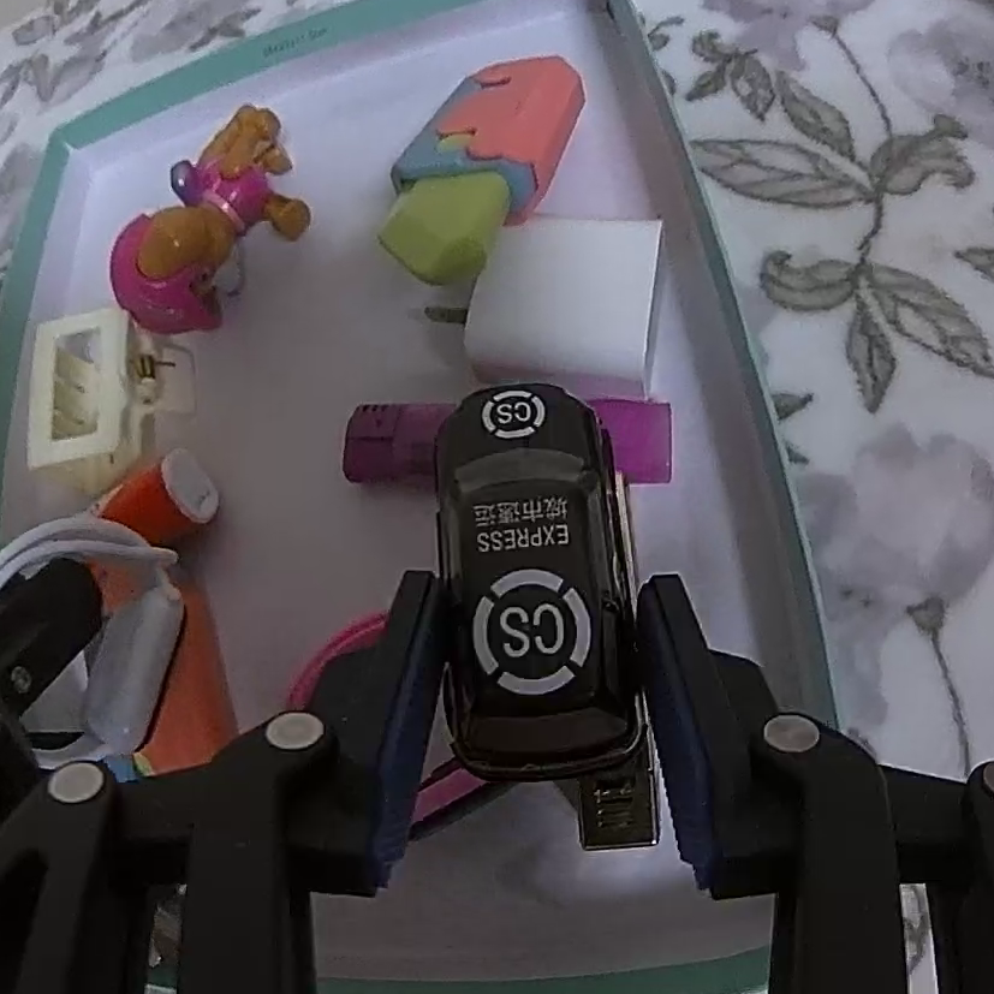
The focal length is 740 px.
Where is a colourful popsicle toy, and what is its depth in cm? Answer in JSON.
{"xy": [484, 152], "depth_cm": 16.3}
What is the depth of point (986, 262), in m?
0.18
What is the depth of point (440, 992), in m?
0.12
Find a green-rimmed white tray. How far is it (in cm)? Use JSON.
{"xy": [771, 441], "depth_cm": 14.5}
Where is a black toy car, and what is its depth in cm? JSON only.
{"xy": [531, 573], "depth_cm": 11.0}
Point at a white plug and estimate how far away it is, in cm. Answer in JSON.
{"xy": [566, 297], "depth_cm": 16.5}
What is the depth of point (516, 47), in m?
0.24
